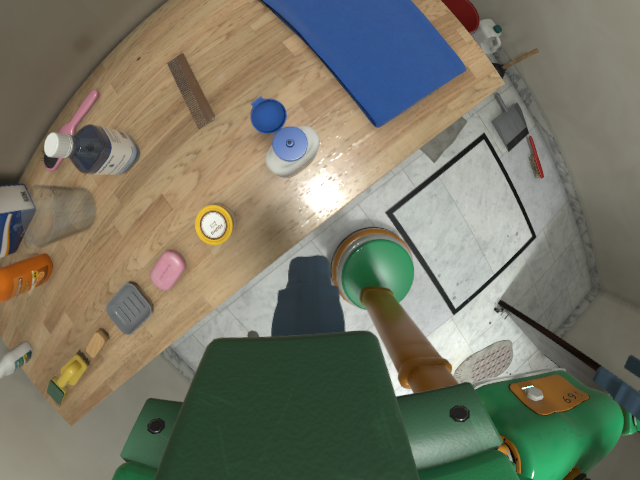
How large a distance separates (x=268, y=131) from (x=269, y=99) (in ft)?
0.13

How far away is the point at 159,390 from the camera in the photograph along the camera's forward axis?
1227 millimetres

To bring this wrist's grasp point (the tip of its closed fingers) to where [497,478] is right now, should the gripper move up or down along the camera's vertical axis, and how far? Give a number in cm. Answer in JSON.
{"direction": "down", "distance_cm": 2.6}

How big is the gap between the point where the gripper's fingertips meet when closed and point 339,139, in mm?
398

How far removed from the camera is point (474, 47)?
0.48 m

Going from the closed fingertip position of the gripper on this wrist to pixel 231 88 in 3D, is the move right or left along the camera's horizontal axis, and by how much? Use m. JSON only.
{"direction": "left", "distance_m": 0.162}

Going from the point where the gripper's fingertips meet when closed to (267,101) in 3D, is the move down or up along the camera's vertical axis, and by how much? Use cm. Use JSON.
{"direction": "up", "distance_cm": 16.8}

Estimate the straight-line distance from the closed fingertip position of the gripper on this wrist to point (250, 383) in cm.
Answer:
13.0

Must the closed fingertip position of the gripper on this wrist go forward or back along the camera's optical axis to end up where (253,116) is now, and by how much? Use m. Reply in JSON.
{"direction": "forward", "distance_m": 0.124}

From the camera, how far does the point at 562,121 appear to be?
46.34 inches

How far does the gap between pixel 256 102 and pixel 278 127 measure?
0.04m

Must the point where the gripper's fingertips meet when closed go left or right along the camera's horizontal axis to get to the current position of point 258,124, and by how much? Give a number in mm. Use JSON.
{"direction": "left", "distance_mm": 63}

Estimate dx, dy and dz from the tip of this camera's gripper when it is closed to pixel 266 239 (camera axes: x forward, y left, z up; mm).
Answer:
(367, 94, 18)

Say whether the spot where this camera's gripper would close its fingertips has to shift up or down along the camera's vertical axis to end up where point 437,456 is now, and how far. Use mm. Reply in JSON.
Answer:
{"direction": "down", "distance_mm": 24}

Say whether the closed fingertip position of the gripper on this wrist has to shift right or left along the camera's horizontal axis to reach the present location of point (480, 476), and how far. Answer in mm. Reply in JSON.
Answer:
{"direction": "right", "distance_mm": 34}

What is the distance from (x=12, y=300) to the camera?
0.52 meters

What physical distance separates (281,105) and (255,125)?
36 mm

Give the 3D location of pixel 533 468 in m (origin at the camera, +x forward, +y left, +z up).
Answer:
(0.180, -0.231, -0.247)

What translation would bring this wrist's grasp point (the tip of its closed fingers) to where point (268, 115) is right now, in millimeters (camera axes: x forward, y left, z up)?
(130, 51, 155)

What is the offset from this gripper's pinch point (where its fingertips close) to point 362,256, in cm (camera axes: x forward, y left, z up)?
(111.9, -19.7, -5.7)
